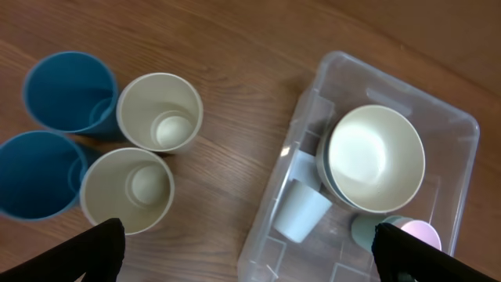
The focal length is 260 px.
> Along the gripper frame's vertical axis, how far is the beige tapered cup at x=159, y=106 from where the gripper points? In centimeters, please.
The gripper's vertical error to the beige tapered cup at x=159, y=106, expressed in its own frame, is 5.0 cm down.
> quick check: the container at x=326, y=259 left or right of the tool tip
Right, as far as I can tell.
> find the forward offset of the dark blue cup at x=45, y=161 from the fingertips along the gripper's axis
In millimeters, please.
208 mm along the approach axis.
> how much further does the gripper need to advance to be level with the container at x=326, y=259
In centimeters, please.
Something like 25.0 cm.
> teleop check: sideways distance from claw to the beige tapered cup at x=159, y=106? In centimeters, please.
14.1 cm left to line up with the beige tapered cup at x=159, y=106.
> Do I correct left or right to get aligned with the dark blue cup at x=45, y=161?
Confirmed: left.
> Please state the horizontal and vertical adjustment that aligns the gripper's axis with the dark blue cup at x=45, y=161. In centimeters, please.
To center the dark blue cup at x=45, y=161 on the tool axis, the gripper moves 26.5 cm left and 9.3 cm down.
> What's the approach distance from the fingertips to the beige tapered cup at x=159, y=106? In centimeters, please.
Close to 30.2 cm.
